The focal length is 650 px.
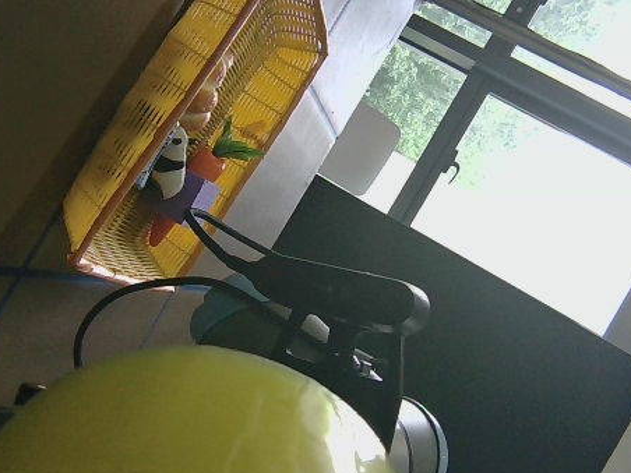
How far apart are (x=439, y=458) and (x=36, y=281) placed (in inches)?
17.74

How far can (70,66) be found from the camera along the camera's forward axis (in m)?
0.56

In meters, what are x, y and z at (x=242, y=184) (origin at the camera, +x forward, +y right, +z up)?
(0.900, -0.101, 0.071)

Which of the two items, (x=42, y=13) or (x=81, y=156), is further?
(x=81, y=156)

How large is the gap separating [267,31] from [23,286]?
425 millimetres

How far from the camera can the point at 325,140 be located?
1378mm

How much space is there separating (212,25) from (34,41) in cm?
18.5

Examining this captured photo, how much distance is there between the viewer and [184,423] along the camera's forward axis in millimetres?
141

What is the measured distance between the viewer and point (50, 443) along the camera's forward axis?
138mm

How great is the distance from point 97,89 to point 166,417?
1.711 feet

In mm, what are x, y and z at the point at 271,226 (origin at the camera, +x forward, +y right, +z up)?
(1359, -91, 20)

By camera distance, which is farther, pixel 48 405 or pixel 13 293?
pixel 13 293

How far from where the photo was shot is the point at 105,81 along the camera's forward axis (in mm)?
608

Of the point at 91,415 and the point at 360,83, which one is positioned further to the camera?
the point at 360,83

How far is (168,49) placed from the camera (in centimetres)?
64.9

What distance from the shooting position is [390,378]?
368mm

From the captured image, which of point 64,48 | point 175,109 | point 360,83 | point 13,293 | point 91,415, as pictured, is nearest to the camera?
point 91,415

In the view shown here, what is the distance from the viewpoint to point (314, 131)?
127.7 centimetres

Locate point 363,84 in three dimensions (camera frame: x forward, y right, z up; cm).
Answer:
(140.3, 10.4, 32.9)

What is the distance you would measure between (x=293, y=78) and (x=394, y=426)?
626mm

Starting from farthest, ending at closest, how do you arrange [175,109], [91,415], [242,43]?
[242,43] > [175,109] > [91,415]

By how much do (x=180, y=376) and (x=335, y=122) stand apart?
4.092ft

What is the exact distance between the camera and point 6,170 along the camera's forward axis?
1.812ft
